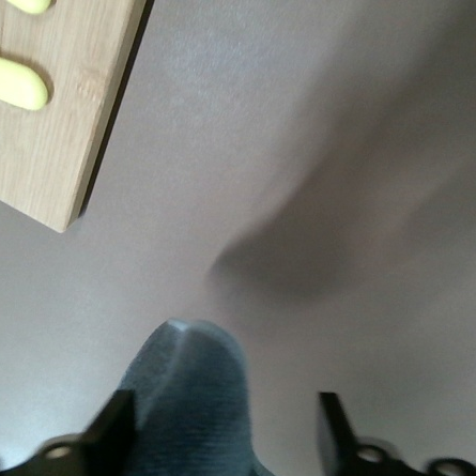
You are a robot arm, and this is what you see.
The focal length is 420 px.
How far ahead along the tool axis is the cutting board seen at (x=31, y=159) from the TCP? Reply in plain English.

0.088 m ahead.

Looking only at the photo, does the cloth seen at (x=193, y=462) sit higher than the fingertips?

No.

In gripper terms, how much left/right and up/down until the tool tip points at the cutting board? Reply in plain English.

The move is 0.118 m left and 0.107 m up.

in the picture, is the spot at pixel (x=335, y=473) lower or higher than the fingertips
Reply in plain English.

The spot at pixel (x=335, y=473) is lower in the picture.

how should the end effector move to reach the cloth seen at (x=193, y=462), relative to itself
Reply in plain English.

The cloth is 0.011 m left, 0.007 m down and 0.025 m back.

